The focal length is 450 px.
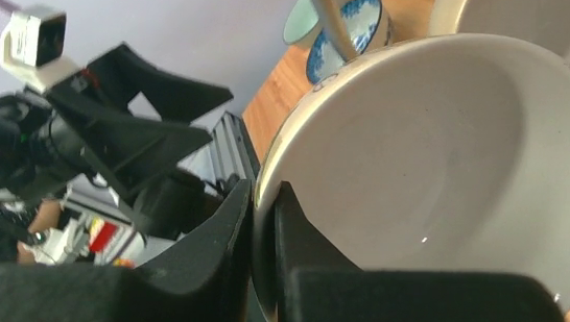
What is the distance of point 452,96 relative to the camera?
156 millimetres

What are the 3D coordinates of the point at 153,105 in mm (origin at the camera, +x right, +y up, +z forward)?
(-129, 55, 440)

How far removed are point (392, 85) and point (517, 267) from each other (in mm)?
82

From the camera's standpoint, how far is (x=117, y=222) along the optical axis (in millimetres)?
826

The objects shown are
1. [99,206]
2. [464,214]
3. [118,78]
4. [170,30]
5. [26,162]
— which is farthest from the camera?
[99,206]

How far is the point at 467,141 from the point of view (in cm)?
16.9

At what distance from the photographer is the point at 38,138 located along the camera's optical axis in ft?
1.27

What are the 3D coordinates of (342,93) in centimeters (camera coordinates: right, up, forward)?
(1.6, 1.9, 12.1)

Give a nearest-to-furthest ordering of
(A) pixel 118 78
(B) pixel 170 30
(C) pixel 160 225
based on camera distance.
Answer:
(A) pixel 118 78
(C) pixel 160 225
(B) pixel 170 30

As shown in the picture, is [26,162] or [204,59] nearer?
[26,162]

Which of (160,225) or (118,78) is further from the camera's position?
(160,225)

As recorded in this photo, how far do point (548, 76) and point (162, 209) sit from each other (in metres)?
0.46

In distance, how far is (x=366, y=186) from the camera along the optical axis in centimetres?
17.8

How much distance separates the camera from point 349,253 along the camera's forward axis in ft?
0.58

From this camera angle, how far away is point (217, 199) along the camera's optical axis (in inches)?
23.06

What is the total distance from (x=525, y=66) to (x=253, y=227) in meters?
0.10

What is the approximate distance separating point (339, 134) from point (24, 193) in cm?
34.1

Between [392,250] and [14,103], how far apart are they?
0.39m

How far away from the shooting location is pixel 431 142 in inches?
6.80

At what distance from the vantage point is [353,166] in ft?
0.57

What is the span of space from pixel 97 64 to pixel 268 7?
1.397 ft

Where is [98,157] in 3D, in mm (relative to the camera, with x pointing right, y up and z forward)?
(-139, 3, 335)

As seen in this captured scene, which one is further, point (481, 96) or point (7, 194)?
point (7, 194)
